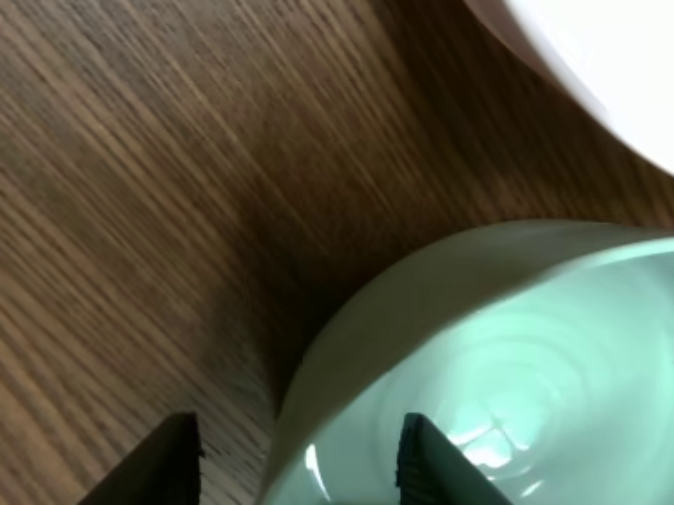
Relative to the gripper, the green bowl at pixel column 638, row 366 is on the right.
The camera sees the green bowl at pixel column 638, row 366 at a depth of thirteen centimetres.
